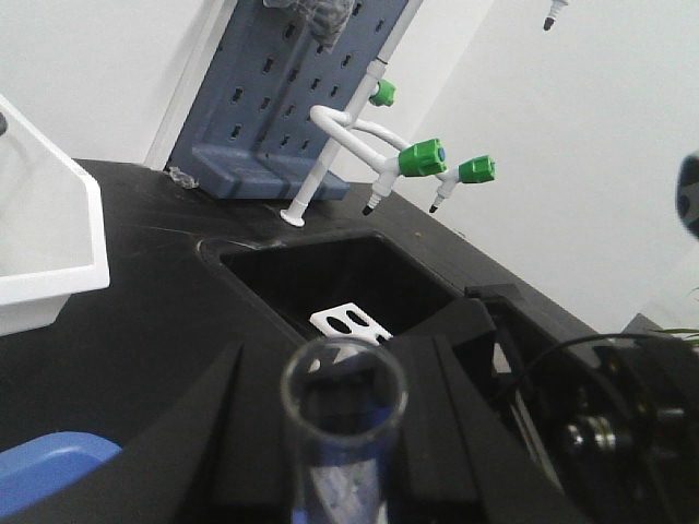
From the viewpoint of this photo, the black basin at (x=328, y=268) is 0.834 meters away.
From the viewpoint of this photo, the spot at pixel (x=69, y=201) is 0.393 meters away.
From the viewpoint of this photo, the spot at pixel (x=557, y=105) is 1.196 meters away.
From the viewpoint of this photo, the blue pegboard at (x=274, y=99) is 0.846 meters away.
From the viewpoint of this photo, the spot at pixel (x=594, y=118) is 1.160 meters away.
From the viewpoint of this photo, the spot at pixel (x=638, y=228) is 1.138 meters away.
